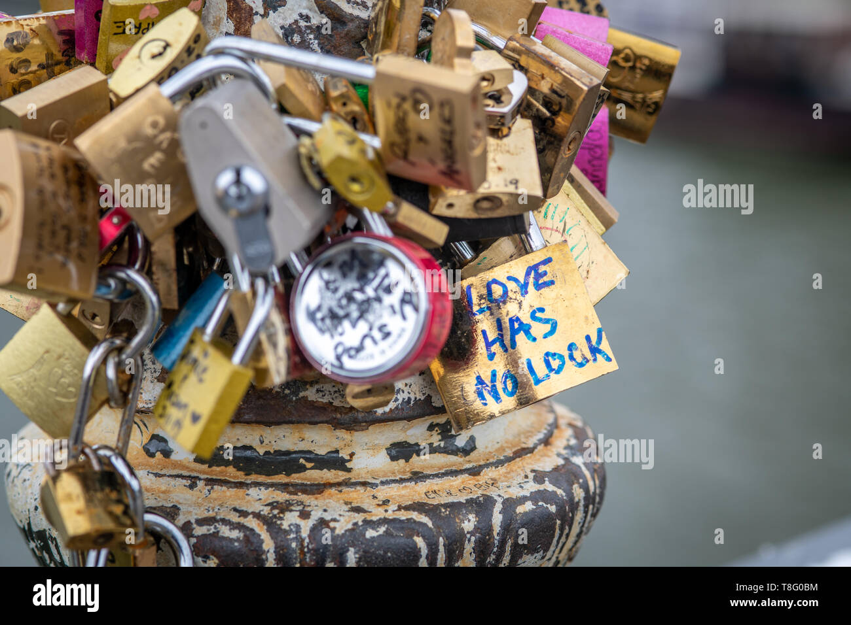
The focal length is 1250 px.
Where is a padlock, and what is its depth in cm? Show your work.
Pixel: (403, 110)
Endpoints: (222, 36), (485, 154)
Size in the image = √((485 - 222)² + (154 - 36)²) = 288 px
True size ≈ 8.1 cm
Distance from the camera = focal length · true size / size in the image = 1250 · 8.1 / 288 = 35.2 cm
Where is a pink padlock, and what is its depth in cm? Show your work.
Pixel: (596, 152)
Endpoints: (597, 189), (603, 106)
Size in the image = √((603 - 597)² + (189 - 106)²) = 83 px
True size ≈ 3.5 cm
Distance from the camera = focal length · true size / size in the image = 1250 · 3.5 / 83 = 52.7 cm
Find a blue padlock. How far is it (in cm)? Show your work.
Pixel: (188, 321)
Endpoints: (159, 361), (220, 276)
Size in the image = √((220 - 159)² + (361 - 276)²) = 105 px
True size ≈ 3.3 cm
Distance from the camera = focal length · true size / size in the image = 1250 · 3.3 / 105 = 39.3 cm
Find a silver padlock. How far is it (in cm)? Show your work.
Pixel: (249, 176)
Endpoints: (212, 91), (285, 261)
Size in the image = √((285 - 212)² + (261 - 91)²) = 185 px
True size ≈ 5.1 cm
Distance from the camera = focal length · true size / size in the image = 1250 · 5.1 / 185 = 34.5 cm
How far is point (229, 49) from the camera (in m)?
0.371
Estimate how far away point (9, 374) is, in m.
0.408
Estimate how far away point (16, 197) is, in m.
0.350
